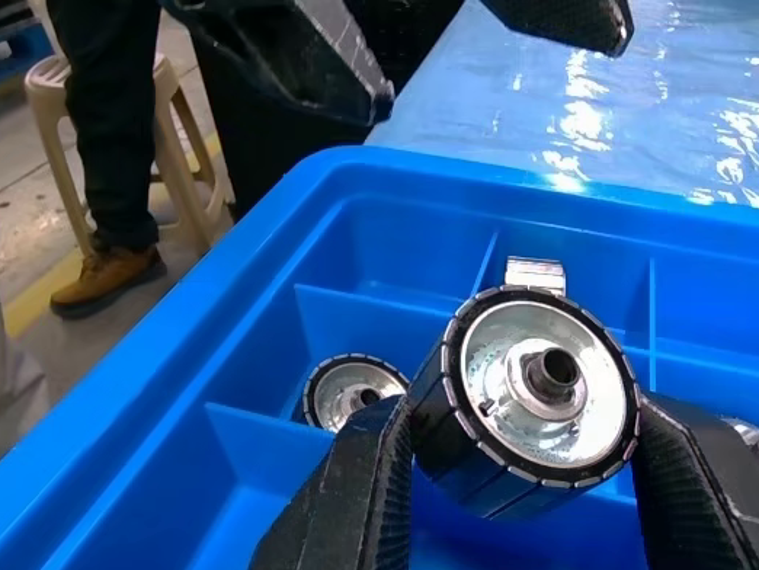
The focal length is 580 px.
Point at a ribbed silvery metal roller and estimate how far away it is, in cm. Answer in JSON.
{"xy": [524, 399], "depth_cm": 8.6}
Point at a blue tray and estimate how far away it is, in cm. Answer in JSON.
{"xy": [135, 502], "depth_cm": 11.7}
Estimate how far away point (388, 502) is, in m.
0.071
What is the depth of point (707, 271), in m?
0.179
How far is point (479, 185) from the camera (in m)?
0.181
